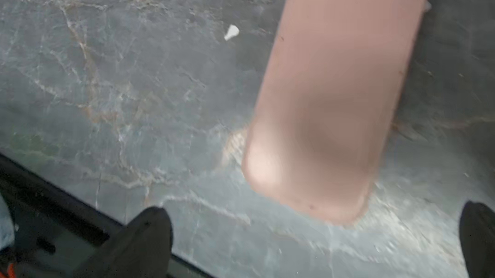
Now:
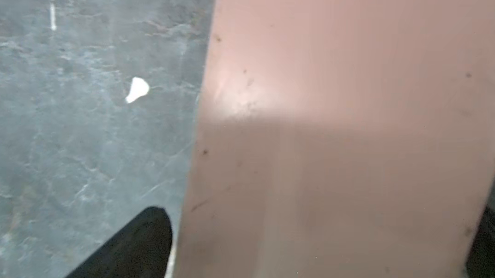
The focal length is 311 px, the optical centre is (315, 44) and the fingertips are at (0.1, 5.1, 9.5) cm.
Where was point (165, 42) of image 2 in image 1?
[252, 6]
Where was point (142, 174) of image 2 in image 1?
[226, 82]
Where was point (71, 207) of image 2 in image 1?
[177, 105]
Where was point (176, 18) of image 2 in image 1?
out of view
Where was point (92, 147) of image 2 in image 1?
[198, 66]
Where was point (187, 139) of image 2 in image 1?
[257, 61]
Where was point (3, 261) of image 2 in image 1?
[122, 144]
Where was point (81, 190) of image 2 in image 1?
[186, 93]
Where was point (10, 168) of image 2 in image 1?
[142, 79]
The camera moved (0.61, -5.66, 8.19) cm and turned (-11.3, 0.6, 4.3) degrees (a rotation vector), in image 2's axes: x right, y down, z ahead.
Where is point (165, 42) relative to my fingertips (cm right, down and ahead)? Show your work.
In image 1: (252, 6)
Lens distortion: small
Without the rotation = (252, 6) rotated by (11.3, -0.6, -4.3) degrees = (241, -53)
Shift in y = -53 - 42 = -95 px
Pixels from centre = -53 - 44 = -97 px
Depth = (focal length * move down - pixels from centre * move ahead) / shift = (311 * (-5.66) - (-97) * 8.19) / (-95) = (-1760.26 - (-794.43)) / (-95) = -965.83 / (-95) = 10.2 cm
Right of the camera = (x - centre x) * depth / focal length = (165 - 315) * 10.2 / 311 = -4.9 cm
Down from the camera = (y - centre y) * depth / focal length = (42 - 44) * 10.2 / 311 = -0.1 cm
From the fingertips = (right, down, depth) - fingertips = (-4.9, -0.1, 10.2) - (0.1, 5.1, 9.5) = (-5.0, -5.2, 0.7) cm
Is that point where the fingertips would close? no
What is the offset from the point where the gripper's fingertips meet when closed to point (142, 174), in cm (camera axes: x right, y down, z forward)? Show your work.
In image 1: (226, 82)
Lens distortion: small
Without the rotation = (226, 82) rotated by (11.3, -0.6, -4.3) degrees = (224, 27)
Shift in y = 27 - 174 = -147 px
Pixels from centre = 27 - 44 = -17 px
Depth = (focal length * move down - pixels from centre * move ahead) / shift = (311 * (-5.66) - (-17) * 8.19) / (-147) = (-1760.26 - (-139.23)) / (-147) = -1621.03 / (-147) = 11.0 cm
Right of the camera ≈ -6.1 cm
Down from the camera ≈ 4.3 cm
From the fingertips = (right, down, depth) - fingertips = (-6.1, 4.3, 11.0) - (0.1, 5.1, 9.5) = (-6.2, -0.8, 1.5) cm
Is that point where the fingertips would close? no
